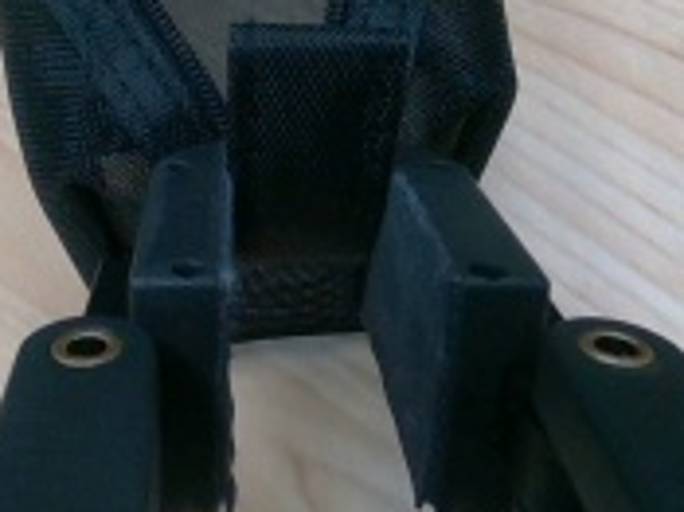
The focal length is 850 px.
Camera-to-point <173, 435> range?
[a] 3 inches [b] 5 inches [c] 2 inches [d] 1 inch
a

Can you tell me whether point <607, 439> or point <111, 80> is closer to the camera?
[a] point <607, 439> [b] point <111, 80>
a

How far back from the lens is point <87, 95>?
[a] 4 inches [b] 8 inches
a

Between point <349, 427> and point <150, 99>, how far is it?
[a] 7 inches [b] 3 inches [c] 2 inches [d] 5 inches
b

Along the viewing direction, how far away is point <482, 103>?
[a] 4 inches [b] 20 inches [c] 9 inches [d] 2 inches
a

